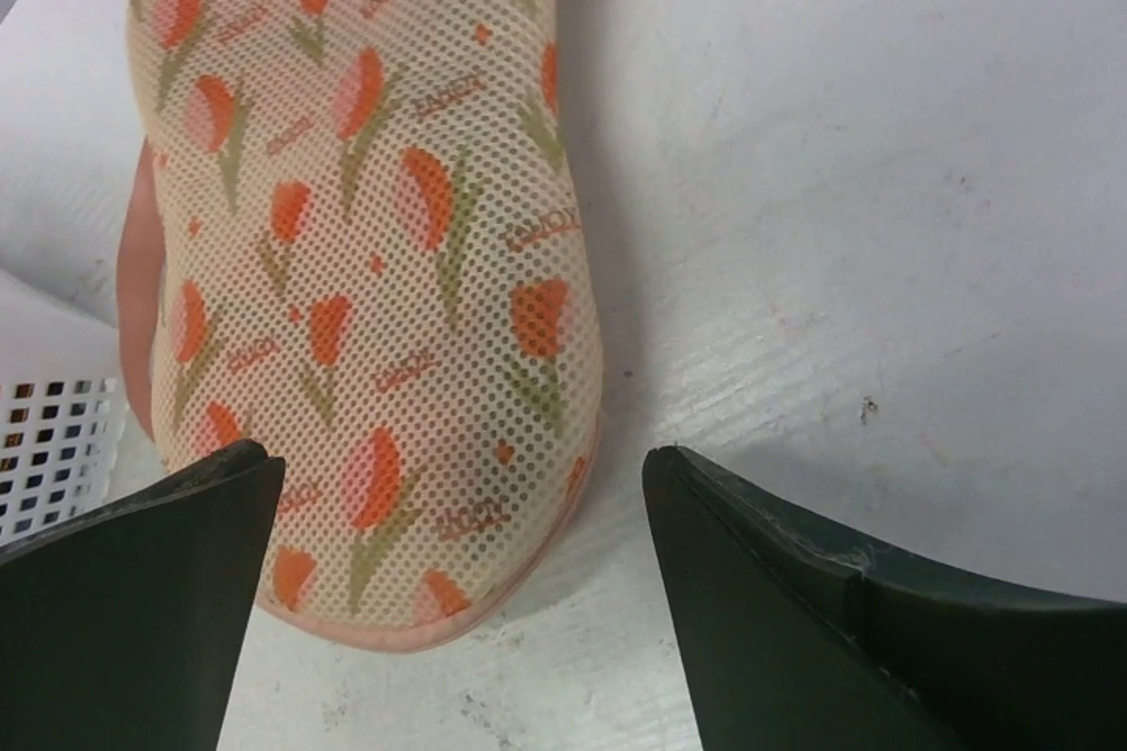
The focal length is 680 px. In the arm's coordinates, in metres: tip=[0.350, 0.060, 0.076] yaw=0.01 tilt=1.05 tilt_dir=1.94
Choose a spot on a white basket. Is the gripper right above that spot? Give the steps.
White basket: at (10, 376)
Going straight down, the gripper lands at: (524, 452)
Offset right in the picture ≈ -0.205 m
Offset up in the picture ≈ 0.026 m
Picture right, in the arm's axes = (cos(yaw), sin(yaw)) = (cos(0.01), sin(0.01)) = (1.000, 0.010)
Picture up, in the arm's axes = (-sin(yaw), cos(yaw)) = (-0.010, 1.000)
Move = offset right × picture right + offset up × picture up = -0.205 × (1.000, 0.010) + 0.026 × (-0.010, 1.000) = (-0.205, 0.024) m
Goal = tip + move = (0.350, 0.060) + (-0.205, 0.024) = (0.145, 0.084) m
Distance to move = √((-0.205)² + 0.024²) = 0.206 m
Lined up (within 0.02 m)? 0.206 ≥ 0.02, so no
